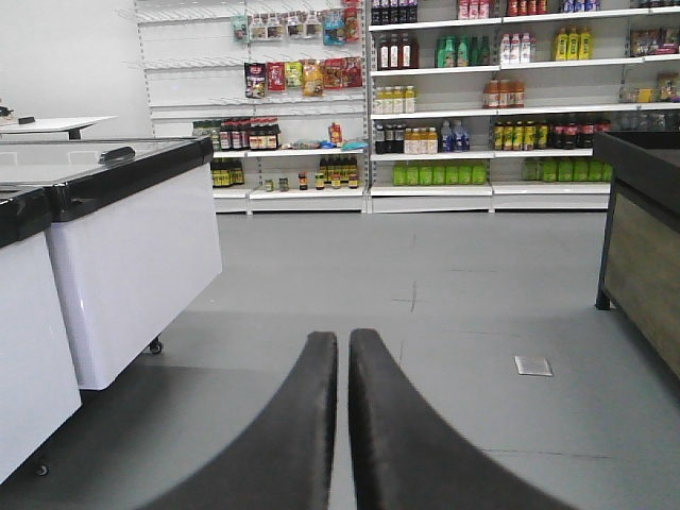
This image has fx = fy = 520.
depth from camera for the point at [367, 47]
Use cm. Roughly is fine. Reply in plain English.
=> The estimated depth of the point at [367, 47] from the camera is 393 centimeters.
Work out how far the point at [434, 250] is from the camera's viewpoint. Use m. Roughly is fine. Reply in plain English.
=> Along the camera's viewing axis, the point at [434, 250] is 3.09 meters out.
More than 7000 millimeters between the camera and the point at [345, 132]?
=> No
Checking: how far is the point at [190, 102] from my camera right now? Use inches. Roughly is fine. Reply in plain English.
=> The camera is separated from the point at [190, 102] by 167 inches.
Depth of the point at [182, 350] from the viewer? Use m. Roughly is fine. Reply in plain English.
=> The depth of the point at [182, 350] is 2.09 meters.
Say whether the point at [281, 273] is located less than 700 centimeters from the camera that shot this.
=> Yes
